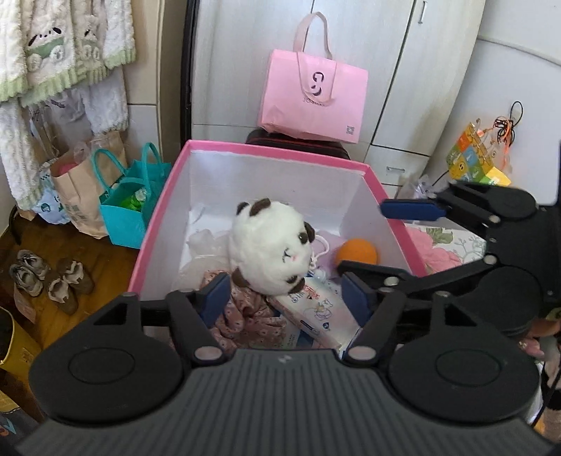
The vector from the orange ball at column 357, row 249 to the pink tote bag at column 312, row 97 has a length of 24.8 inches.
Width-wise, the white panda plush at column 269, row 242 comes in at 2.6 inches.
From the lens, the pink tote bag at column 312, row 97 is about 29.0 inches away.
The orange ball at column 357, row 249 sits 9.6 inches from the camera.
